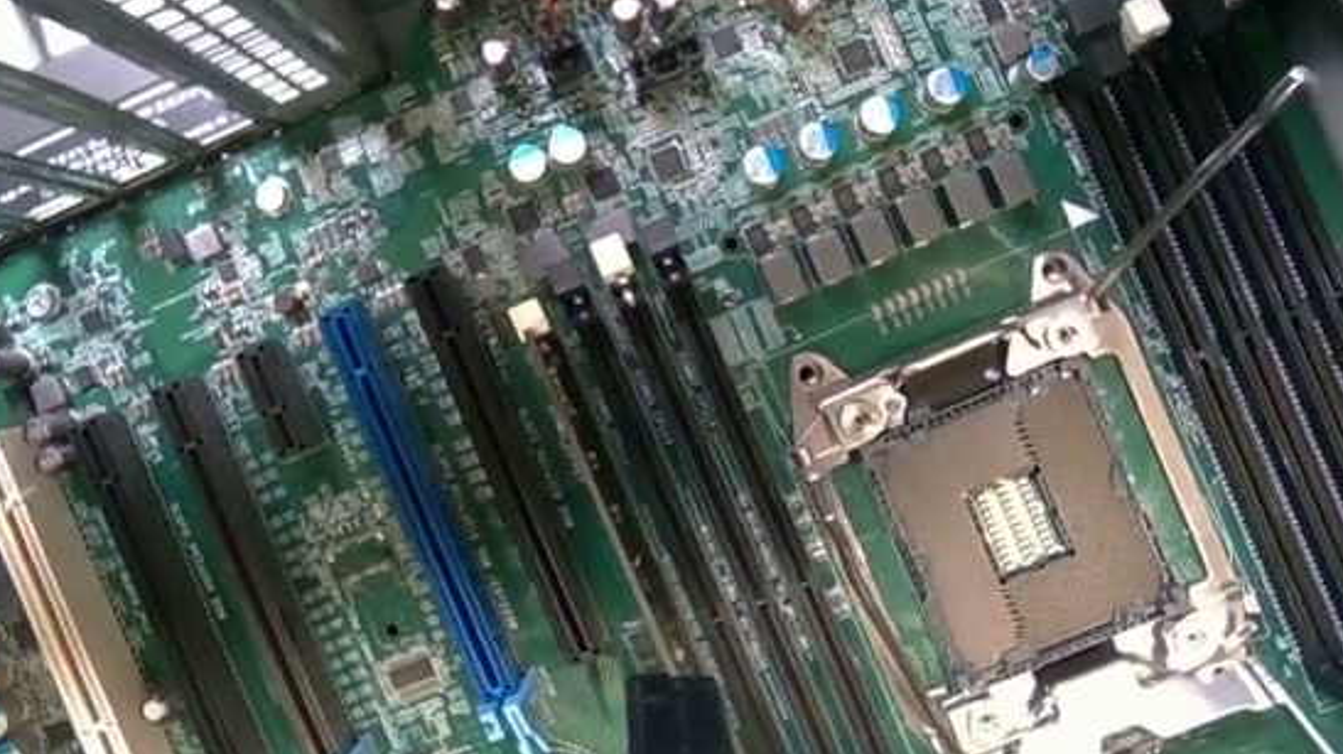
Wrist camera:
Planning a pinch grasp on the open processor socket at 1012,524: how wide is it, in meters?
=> Somewhere near 0.077 m.
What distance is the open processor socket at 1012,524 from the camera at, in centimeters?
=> Approximately 20.9 cm.
